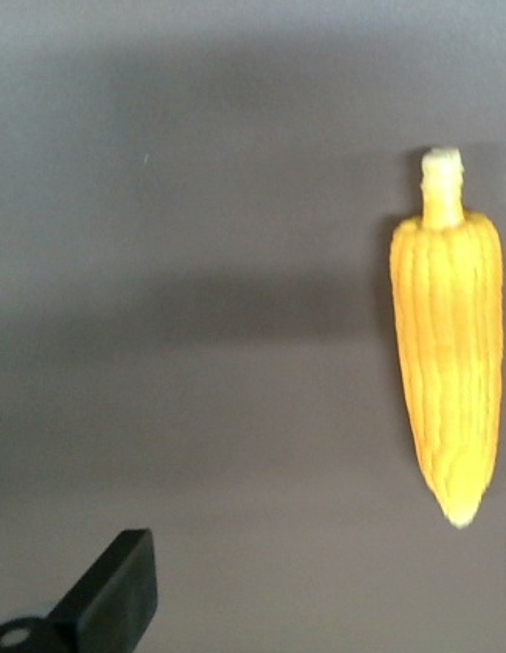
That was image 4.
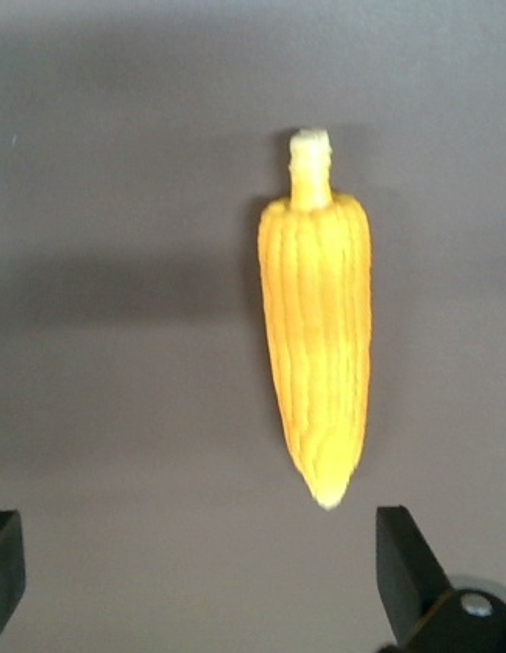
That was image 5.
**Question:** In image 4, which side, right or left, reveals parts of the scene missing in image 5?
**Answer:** left

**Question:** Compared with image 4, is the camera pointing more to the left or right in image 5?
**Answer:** right

